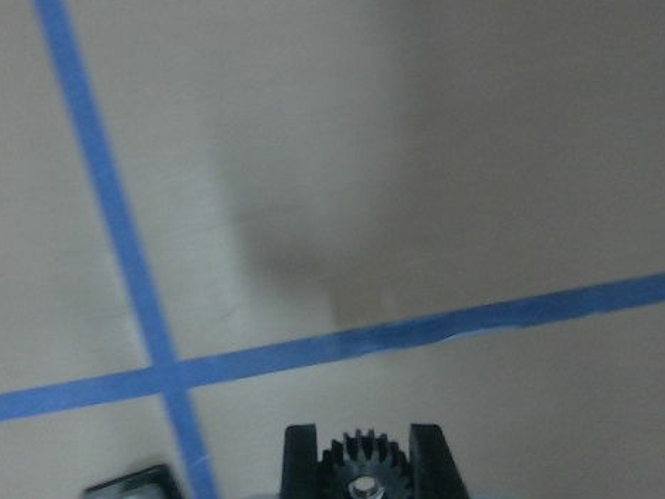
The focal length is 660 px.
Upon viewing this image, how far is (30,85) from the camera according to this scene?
198 millimetres

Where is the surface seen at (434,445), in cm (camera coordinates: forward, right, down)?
(14.8, 2.3, 4.4)

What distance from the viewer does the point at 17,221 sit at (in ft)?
0.674

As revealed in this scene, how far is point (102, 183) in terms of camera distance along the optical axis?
0.204m

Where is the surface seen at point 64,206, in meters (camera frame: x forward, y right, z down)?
(0.205, -0.085, -0.014)

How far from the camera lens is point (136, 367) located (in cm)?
21.4

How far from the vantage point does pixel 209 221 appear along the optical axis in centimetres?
20.6

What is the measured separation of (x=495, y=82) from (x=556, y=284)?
0.066m

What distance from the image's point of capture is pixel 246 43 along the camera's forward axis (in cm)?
19.6

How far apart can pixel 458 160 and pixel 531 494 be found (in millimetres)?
114

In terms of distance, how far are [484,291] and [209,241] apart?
0.292 feet

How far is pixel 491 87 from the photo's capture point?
0.199m

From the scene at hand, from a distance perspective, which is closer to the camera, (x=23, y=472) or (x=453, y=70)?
(x=453, y=70)

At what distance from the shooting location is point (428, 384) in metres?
0.216

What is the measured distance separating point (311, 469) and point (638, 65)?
152 millimetres

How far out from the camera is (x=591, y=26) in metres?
0.196

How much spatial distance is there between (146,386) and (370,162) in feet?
0.339

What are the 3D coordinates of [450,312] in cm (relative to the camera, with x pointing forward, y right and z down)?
(21.2, 3.8, 2.0)

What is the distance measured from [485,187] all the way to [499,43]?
0.044m
